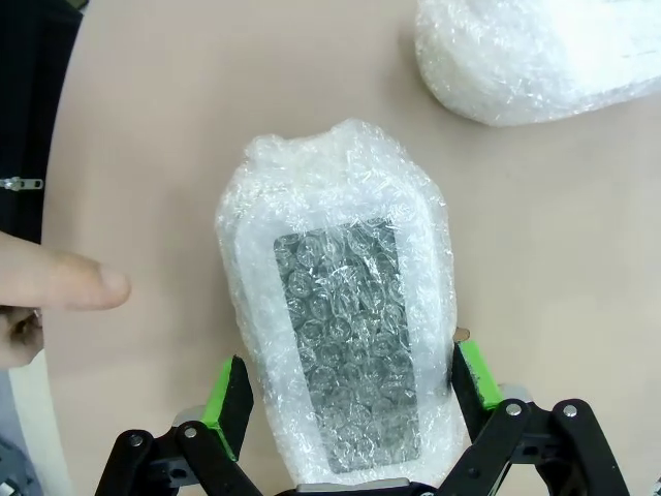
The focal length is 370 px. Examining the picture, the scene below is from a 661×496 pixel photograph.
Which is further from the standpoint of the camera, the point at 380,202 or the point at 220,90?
the point at 220,90

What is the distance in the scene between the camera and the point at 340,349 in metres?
0.132

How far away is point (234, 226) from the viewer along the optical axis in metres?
0.124

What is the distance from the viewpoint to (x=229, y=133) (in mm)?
165

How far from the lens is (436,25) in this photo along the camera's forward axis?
9.5 centimetres

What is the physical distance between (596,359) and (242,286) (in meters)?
0.225

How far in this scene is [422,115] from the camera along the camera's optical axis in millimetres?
163

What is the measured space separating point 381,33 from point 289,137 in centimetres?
6.7

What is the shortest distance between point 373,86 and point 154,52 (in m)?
0.111

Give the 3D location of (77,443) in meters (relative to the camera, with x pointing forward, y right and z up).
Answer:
(0.210, -0.190, -0.145)

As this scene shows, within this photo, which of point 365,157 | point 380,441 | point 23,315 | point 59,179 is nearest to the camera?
point 365,157

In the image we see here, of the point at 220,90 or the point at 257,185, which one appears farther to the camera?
the point at 220,90

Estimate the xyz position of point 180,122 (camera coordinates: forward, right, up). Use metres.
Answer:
(0.163, -0.072, 0.063)

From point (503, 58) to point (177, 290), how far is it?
175mm

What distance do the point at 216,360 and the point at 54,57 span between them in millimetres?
265

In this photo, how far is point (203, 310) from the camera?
184 mm

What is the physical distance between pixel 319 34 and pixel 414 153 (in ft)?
0.237

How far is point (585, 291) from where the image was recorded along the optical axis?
18.4cm

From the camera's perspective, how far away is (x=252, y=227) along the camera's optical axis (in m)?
0.123

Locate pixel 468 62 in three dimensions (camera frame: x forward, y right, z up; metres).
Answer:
(0.096, 0.041, 0.056)

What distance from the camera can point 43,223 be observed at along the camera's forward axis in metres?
0.173

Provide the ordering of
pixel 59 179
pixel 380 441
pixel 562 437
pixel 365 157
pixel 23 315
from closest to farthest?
1. pixel 562 437
2. pixel 365 157
3. pixel 380 441
4. pixel 59 179
5. pixel 23 315
